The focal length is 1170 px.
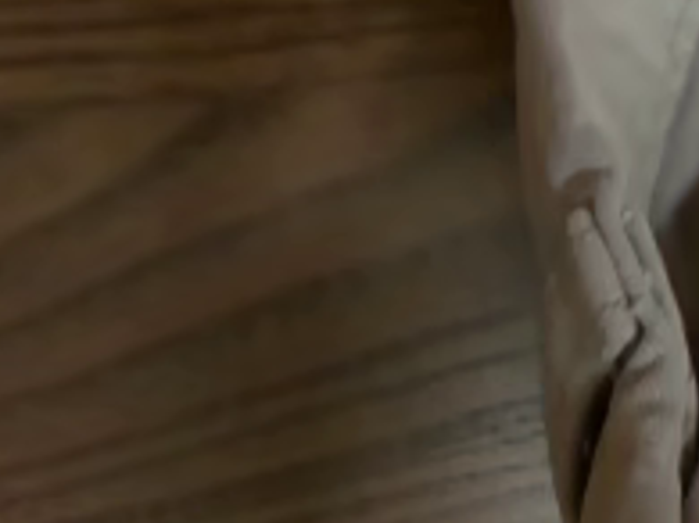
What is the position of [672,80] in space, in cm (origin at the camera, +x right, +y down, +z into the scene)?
(5.0, -2.8, 17.6)

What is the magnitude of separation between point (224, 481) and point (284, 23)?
0.082 meters

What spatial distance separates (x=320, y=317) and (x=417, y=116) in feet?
0.126

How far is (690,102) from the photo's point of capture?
0.584 feet

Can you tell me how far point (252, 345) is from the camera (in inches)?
8.08

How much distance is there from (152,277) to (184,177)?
0.060 ft

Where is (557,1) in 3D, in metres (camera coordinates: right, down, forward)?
(0.031, -0.039, 0.172)

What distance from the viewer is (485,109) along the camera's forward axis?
0.606 ft

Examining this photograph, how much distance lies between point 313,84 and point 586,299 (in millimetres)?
88

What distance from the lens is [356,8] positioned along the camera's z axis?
18.2 centimetres

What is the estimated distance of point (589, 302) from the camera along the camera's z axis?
0.355ft

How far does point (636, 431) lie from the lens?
105 millimetres

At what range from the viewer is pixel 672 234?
0.185 meters

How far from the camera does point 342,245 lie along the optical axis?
0.644ft

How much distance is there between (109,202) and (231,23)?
35 mm

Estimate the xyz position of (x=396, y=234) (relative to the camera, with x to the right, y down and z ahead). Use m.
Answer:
(0.008, -0.004, 0.195)

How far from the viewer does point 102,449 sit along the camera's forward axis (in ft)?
0.709
